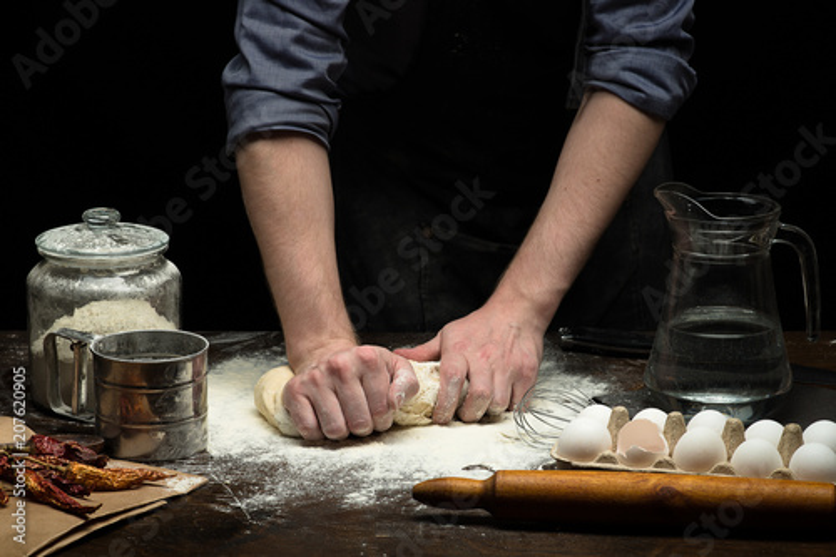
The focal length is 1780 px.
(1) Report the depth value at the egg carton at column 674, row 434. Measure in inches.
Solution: 57.4 in
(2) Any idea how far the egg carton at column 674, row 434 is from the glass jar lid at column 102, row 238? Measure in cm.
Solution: 54.2 cm
